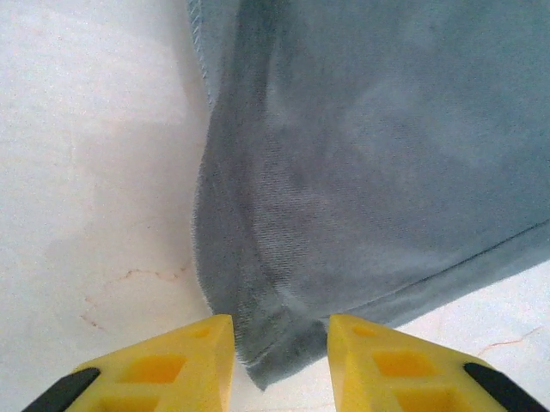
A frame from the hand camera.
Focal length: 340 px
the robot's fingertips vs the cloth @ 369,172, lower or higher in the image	Lower.
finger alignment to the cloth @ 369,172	Right by 3.3 centimetres and up by 2.9 centimetres.
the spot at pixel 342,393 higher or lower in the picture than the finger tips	Lower.
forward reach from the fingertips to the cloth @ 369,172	4.9 centimetres.
